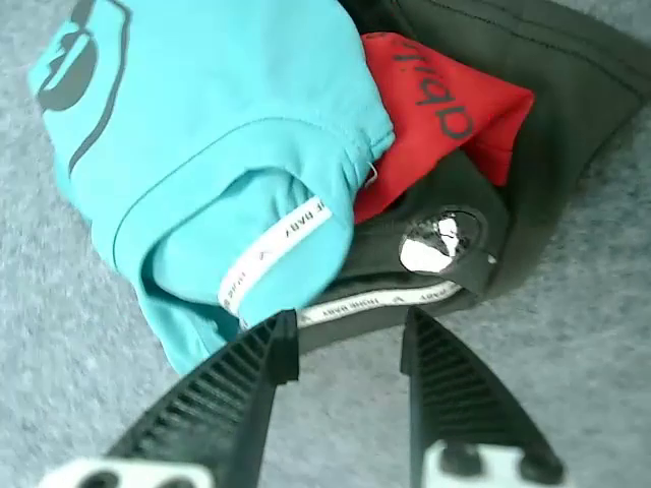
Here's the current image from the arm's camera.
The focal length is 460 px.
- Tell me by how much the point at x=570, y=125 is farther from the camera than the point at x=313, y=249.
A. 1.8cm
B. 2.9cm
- B. 2.9cm
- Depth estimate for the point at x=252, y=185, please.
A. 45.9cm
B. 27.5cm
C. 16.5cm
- C. 16.5cm
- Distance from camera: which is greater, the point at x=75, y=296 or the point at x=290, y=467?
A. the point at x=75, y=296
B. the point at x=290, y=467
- A. the point at x=75, y=296
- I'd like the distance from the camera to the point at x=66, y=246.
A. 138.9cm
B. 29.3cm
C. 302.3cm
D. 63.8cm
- B. 29.3cm
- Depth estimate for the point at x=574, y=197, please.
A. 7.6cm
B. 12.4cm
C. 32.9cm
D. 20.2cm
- D. 20.2cm
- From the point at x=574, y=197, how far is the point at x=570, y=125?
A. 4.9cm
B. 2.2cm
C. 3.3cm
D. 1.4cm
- C. 3.3cm
